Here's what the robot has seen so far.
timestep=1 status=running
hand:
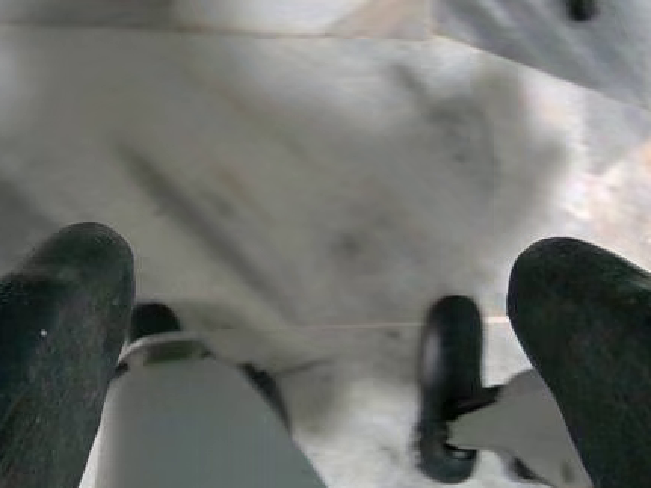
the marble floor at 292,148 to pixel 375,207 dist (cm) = 11.0
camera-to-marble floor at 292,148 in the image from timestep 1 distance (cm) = 65.5
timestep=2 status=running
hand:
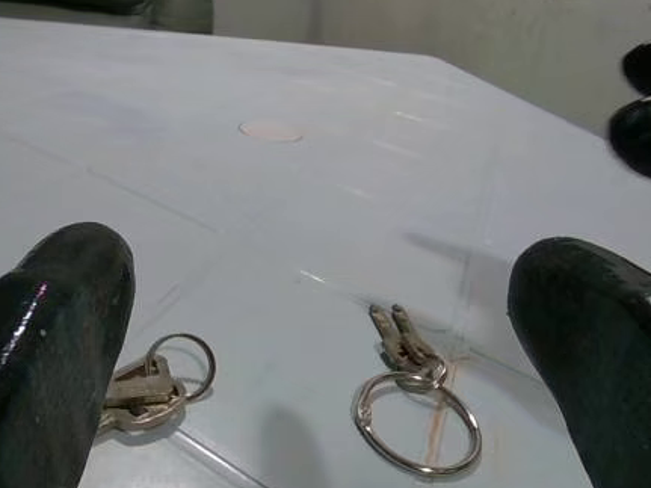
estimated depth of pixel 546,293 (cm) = 9.5
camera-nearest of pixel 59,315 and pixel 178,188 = pixel 59,315
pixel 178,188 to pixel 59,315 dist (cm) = 28.5
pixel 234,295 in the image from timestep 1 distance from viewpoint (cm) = 63.8
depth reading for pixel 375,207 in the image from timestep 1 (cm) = 67.1
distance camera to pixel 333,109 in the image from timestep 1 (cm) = 66.5
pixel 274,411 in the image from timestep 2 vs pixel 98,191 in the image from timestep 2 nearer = pixel 274,411 in the image from timestep 2
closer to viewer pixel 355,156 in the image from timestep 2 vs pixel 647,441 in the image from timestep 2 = pixel 647,441 in the image from timestep 2
